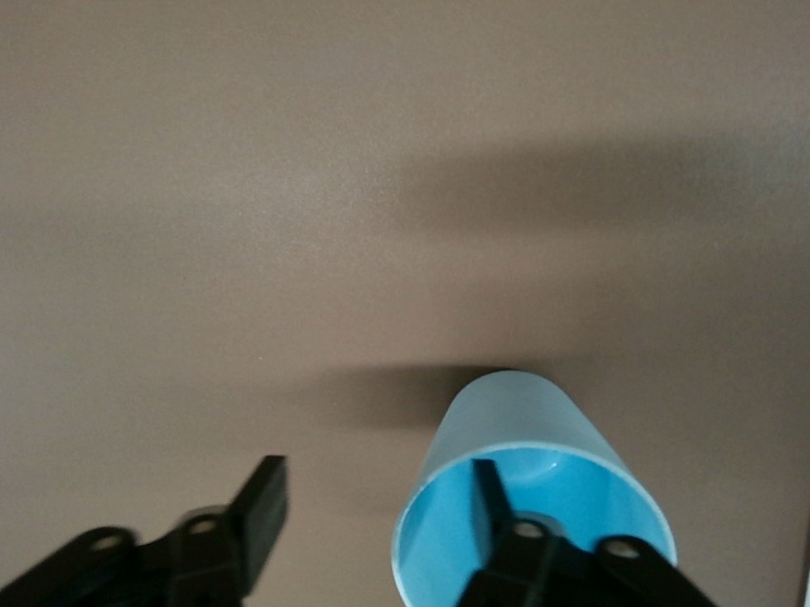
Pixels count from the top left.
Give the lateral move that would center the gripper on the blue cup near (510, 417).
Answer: Right 4 cm
